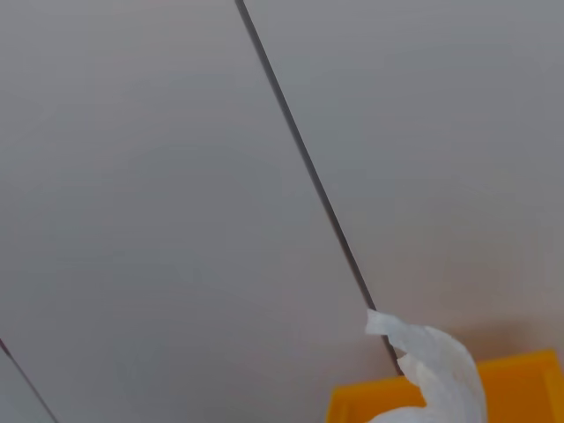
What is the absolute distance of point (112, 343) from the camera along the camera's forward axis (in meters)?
0.51

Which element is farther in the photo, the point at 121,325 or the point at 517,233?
the point at 121,325

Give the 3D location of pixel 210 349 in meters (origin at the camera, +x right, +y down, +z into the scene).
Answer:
(-0.069, 0.121, 0.474)

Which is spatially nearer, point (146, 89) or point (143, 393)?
point (146, 89)

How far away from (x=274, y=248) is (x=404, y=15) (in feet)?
0.61

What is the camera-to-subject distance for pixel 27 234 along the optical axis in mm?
484

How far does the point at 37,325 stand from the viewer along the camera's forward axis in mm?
535

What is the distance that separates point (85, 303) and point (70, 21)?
0.823 ft

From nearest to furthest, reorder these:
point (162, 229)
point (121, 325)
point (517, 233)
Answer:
point (517, 233) < point (162, 229) < point (121, 325)

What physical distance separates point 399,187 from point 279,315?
0.15 m

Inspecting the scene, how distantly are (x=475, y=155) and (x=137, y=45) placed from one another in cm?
24.2

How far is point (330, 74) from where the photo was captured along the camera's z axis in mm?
353

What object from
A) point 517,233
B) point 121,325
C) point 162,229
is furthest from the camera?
point 121,325

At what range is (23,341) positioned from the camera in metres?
0.55

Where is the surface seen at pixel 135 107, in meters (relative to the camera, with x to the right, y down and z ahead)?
(-0.113, -0.078, 0.396)

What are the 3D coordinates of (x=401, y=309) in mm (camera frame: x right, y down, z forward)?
(87, 75, 411)

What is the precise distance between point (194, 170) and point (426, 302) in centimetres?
20.2

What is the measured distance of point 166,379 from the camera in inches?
19.97

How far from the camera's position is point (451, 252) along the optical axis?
1.247 feet

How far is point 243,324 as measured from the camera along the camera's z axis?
451mm

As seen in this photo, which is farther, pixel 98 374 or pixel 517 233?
pixel 98 374

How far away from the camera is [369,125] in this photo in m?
0.36

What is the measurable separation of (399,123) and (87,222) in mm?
272
